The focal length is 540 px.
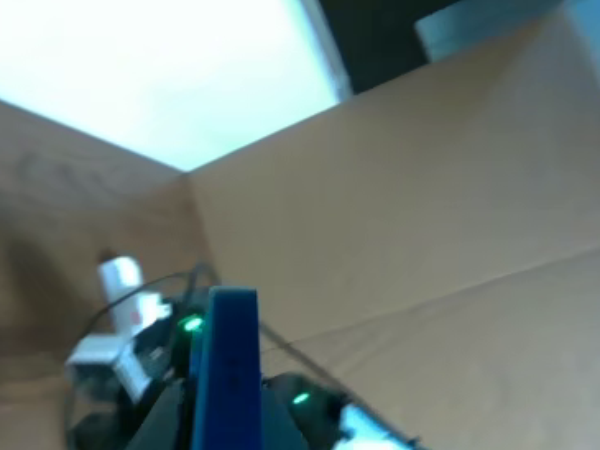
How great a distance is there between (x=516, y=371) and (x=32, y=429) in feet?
2.553

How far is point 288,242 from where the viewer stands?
1055 mm

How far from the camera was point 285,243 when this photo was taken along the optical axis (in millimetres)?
1057

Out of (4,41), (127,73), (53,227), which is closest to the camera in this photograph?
(4,41)

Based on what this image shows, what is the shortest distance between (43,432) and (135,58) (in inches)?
17.34

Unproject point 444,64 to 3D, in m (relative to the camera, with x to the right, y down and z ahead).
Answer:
(0.255, -0.288, 1.003)

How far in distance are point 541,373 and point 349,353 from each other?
0.316 m

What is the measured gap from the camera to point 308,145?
1.056 m

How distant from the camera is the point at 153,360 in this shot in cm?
34.9

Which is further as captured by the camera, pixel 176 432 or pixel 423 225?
pixel 423 225

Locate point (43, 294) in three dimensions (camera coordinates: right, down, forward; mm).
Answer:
(-287, 78, 565)

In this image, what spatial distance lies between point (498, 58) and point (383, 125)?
0.727 feet

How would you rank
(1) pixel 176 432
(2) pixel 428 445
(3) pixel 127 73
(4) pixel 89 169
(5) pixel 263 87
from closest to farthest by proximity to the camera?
(1) pixel 176 432, (3) pixel 127 73, (4) pixel 89 169, (5) pixel 263 87, (2) pixel 428 445

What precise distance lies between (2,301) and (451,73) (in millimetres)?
831

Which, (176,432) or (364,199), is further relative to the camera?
(364,199)

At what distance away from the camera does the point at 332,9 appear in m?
0.841

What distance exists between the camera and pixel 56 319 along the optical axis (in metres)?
0.570

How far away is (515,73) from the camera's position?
0.976 m

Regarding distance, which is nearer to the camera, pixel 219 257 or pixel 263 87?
pixel 263 87

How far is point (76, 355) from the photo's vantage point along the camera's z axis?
0.328 m

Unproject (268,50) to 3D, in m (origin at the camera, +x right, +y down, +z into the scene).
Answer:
(-0.045, -0.243, 0.742)

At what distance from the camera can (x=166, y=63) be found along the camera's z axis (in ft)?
2.220

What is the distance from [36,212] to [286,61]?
1.370ft
